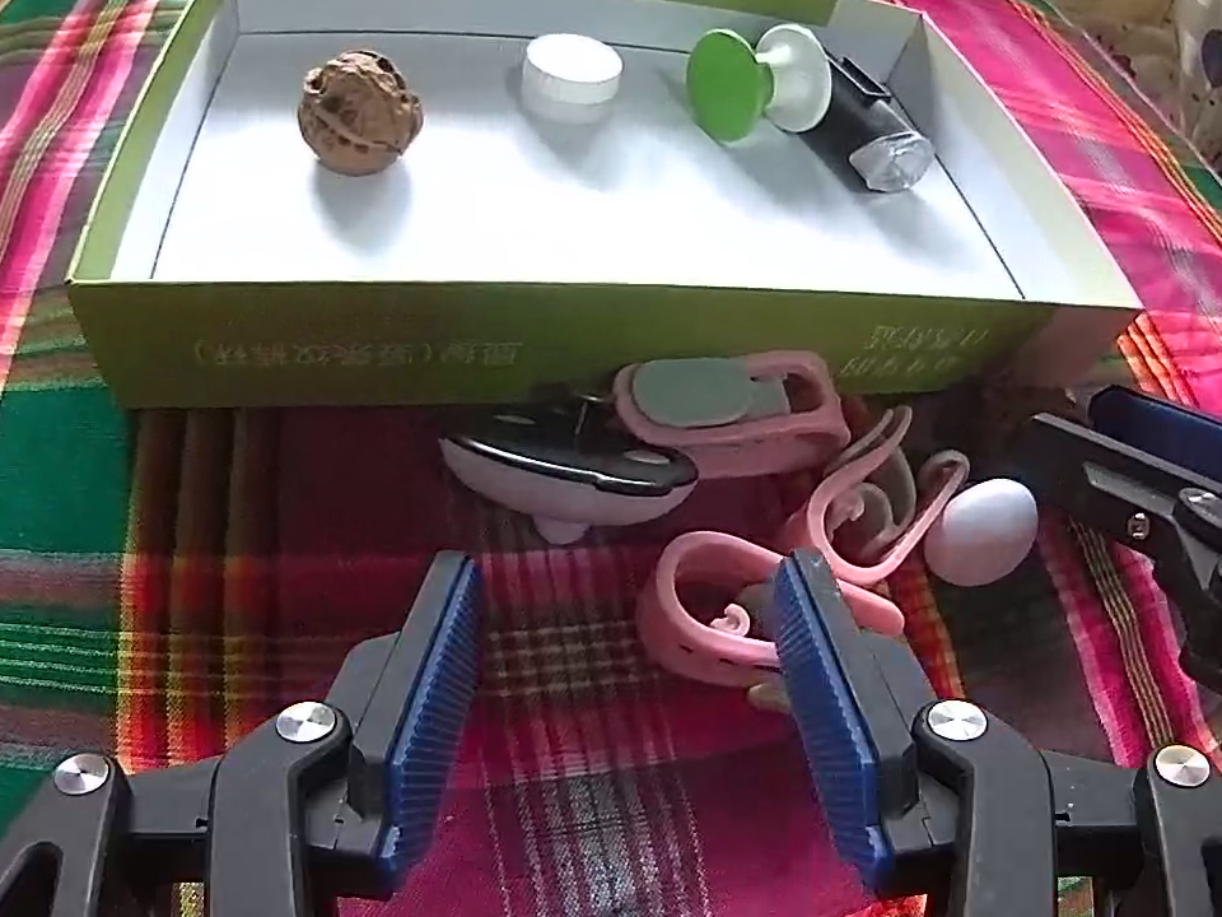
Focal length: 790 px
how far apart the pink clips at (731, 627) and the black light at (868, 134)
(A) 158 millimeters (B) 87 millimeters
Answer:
(A)
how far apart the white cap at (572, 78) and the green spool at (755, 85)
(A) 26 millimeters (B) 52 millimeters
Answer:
(B)
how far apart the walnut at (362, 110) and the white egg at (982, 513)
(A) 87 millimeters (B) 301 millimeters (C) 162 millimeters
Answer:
(C)
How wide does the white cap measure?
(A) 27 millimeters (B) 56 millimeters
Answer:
(A)
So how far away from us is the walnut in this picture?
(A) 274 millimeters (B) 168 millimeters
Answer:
(B)
